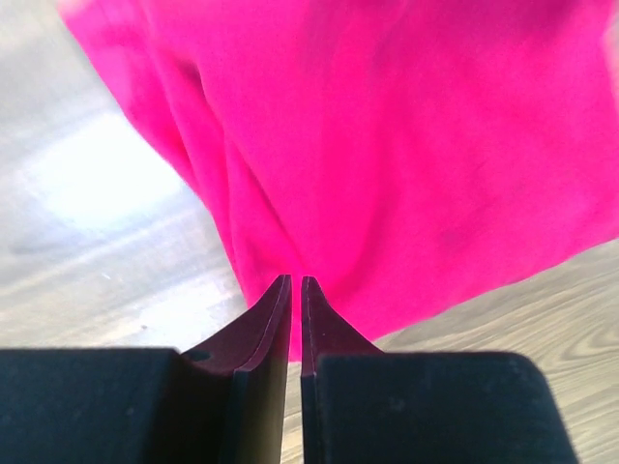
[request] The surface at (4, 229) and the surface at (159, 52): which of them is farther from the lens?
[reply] surface at (4, 229)
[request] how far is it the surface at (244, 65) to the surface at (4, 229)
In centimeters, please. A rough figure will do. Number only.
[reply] 15
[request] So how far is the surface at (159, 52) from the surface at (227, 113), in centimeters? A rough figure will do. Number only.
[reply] 4
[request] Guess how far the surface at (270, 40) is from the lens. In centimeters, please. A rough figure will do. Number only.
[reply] 15
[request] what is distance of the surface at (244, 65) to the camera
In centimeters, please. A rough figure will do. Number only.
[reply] 15
